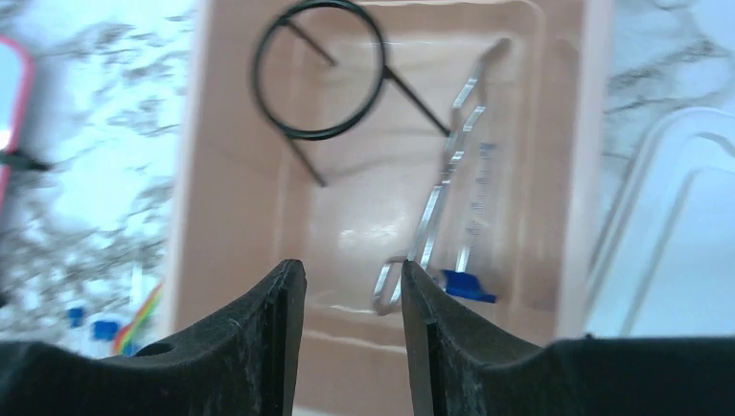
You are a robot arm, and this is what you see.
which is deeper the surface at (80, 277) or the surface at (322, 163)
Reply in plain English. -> I think the surface at (80, 277).
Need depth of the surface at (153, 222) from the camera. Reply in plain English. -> It's roughly 15.9 inches from the lens.
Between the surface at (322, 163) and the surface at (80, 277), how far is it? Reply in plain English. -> My estimate is 11.3 inches.
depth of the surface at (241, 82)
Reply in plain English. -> Roughly 10.5 inches from the viewpoint.
